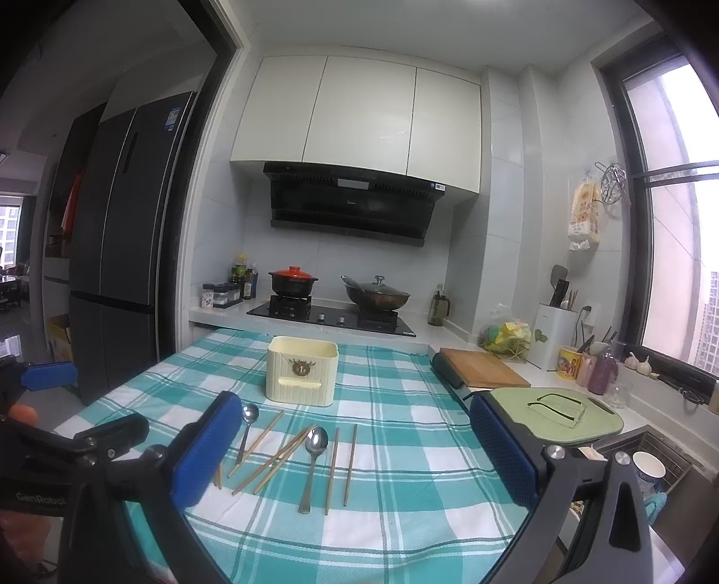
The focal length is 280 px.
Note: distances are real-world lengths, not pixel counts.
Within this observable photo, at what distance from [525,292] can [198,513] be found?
4.162ft

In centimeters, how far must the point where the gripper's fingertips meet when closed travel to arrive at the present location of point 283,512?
29.4

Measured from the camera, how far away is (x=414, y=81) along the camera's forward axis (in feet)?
3.459

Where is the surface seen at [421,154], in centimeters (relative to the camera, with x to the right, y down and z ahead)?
(31.4, -73.5, 112.6)

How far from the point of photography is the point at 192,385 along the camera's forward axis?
0.564m

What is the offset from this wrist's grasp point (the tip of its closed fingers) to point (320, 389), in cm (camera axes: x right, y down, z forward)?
(-7.6, 13.8, 46.4)

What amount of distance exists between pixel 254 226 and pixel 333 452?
1431 millimetres

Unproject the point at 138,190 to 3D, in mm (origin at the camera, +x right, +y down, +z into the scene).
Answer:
(-985, -550, 881)

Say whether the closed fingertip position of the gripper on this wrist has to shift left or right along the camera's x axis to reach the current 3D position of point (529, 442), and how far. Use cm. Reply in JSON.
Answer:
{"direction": "right", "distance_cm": 5.9}

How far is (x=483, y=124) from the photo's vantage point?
1065 mm

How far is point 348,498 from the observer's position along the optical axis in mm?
334

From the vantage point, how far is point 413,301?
63.57 inches

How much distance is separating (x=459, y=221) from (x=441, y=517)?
4.721 ft

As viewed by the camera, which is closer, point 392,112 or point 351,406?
point 351,406

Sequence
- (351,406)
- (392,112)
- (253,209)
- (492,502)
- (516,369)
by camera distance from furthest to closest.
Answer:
(253,209) → (392,112) → (516,369) → (351,406) → (492,502)

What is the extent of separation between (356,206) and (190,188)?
81.7cm

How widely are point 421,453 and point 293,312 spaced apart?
933 mm

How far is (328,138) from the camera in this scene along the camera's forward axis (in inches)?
43.52

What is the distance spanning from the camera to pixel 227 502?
276mm

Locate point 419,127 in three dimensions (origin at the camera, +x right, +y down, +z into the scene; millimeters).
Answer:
(317, -891, 1100)

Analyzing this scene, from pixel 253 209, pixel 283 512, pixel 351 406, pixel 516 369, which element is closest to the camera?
pixel 283 512

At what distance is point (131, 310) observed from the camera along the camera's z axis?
965 millimetres

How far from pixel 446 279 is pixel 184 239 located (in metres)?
1.374

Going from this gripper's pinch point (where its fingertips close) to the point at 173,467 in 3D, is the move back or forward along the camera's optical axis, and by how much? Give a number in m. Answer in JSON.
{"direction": "back", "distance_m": 0.070}

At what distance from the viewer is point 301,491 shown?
0.334 m

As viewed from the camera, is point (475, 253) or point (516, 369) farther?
point (475, 253)

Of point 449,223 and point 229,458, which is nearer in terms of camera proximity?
point 229,458
